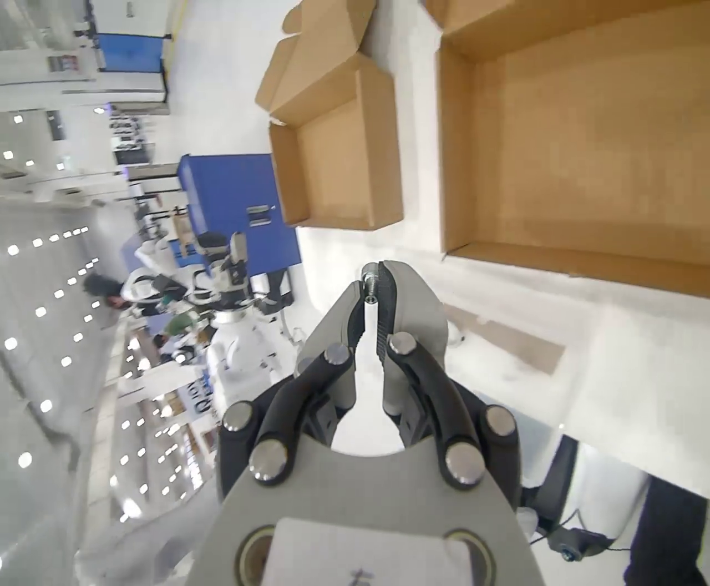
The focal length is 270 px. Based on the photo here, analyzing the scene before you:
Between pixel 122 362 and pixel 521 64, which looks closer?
pixel 521 64

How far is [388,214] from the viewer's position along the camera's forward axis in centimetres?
41.4

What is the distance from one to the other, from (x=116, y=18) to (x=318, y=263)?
18.831 ft

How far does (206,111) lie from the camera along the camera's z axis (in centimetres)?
327.5

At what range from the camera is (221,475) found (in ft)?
0.20

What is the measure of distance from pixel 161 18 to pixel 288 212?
5.61 metres

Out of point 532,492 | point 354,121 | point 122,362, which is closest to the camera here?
point 354,121

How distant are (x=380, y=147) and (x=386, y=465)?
0.40 metres

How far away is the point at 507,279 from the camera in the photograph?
335 millimetres

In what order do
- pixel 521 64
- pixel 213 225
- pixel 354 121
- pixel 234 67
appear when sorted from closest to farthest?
pixel 521 64, pixel 354 121, pixel 213 225, pixel 234 67

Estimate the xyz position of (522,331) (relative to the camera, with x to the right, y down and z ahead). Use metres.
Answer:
(0.204, 0.067, 0.337)

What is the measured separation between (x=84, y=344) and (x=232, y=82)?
5.38 metres

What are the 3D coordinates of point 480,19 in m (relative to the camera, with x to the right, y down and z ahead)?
(0.103, -0.228, 0.221)

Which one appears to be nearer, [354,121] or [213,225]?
[354,121]

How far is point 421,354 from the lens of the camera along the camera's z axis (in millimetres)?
86

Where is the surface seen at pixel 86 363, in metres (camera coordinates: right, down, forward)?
(-5.000, 1.537, 4.323)

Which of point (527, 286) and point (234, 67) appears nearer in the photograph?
point (527, 286)

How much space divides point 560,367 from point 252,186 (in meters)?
1.45

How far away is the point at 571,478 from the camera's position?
689 millimetres

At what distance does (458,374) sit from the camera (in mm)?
434

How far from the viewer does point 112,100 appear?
4.00 meters

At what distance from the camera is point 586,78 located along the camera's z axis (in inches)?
8.84

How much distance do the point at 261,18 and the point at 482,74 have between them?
8.383ft
